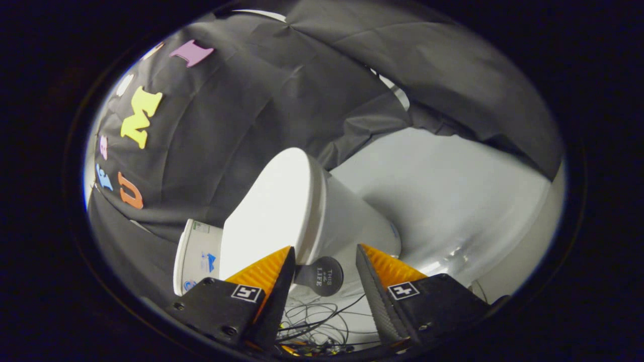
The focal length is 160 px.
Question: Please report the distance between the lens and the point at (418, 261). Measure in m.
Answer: ~0.408 metres

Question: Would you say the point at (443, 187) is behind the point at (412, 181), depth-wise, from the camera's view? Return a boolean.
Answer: false

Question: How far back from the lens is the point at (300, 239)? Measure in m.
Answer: ~0.176 metres

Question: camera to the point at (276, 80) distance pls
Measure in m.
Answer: ~0.658 metres

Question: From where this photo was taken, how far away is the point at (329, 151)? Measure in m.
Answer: ~1.031 metres

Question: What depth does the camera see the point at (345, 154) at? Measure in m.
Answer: ~1.021 metres

